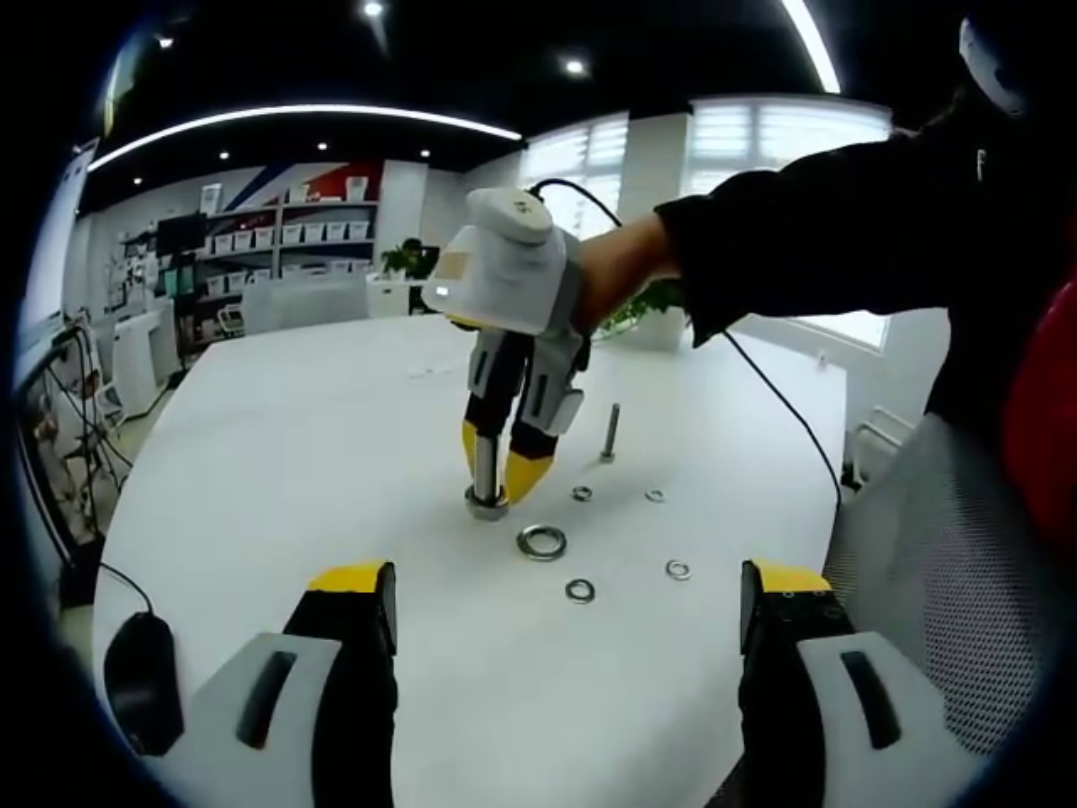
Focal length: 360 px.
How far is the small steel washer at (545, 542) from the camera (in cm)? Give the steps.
Real size ≈ 3.5 cm
Opposite edges: (517, 542), (566, 542)
Apparent size = 566 - 517 = 49 px
Depth = focal length × real size / apparent size = 360 × 3.5 / 49 = 25.7 cm
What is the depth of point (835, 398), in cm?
79.9
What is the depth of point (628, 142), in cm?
265.4
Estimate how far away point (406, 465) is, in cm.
30.4
